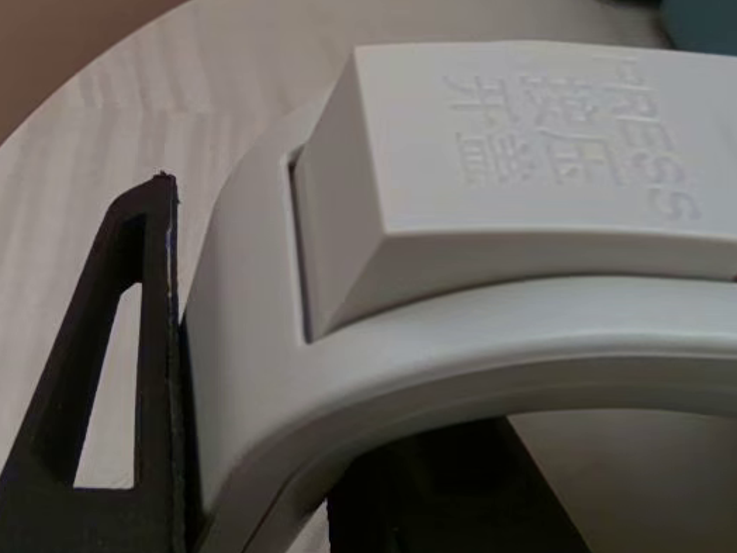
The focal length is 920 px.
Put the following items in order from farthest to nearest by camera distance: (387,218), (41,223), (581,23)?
(581,23) → (41,223) → (387,218)

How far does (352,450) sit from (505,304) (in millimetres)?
20

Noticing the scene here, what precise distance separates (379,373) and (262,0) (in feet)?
1.02

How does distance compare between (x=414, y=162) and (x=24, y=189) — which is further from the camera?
(x=24, y=189)

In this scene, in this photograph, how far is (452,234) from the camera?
77mm

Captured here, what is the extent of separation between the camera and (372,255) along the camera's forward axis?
7.7 cm

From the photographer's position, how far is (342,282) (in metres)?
0.08

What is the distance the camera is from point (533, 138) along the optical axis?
0.08 m

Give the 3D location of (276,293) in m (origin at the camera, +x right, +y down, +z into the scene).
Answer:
(-0.009, 0.002, 0.090)

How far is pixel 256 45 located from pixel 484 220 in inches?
11.24

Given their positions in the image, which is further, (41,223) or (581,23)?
(581,23)

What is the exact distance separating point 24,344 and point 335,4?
20.0cm

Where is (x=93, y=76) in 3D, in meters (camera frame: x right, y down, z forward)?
(-0.097, -0.072, 0.313)

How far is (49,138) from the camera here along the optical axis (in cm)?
29.1

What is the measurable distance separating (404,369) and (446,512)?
0.69 inches

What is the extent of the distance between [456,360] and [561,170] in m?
0.02

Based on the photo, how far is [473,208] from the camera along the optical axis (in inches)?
3.05

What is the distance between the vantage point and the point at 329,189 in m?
0.09

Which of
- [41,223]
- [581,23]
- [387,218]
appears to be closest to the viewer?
[387,218]

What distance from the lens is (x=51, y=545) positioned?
7.7 centimetres

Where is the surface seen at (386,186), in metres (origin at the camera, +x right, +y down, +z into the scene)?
(0.001, -0.007, 0.077)

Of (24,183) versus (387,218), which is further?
(24,183)

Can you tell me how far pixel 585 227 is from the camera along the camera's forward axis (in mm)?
79
